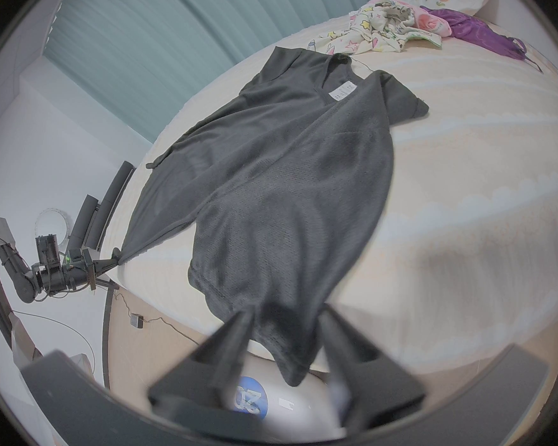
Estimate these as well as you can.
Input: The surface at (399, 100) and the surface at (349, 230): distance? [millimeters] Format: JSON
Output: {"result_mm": 127}
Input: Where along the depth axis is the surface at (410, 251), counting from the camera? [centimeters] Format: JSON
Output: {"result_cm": 7.5}
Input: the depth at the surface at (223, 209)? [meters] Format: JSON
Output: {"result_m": 0.175}
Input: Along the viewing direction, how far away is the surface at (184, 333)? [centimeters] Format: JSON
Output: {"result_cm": 68.4}
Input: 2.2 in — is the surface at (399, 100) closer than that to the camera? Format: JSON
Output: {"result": false}
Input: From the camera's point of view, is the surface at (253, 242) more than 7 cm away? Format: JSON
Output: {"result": true}
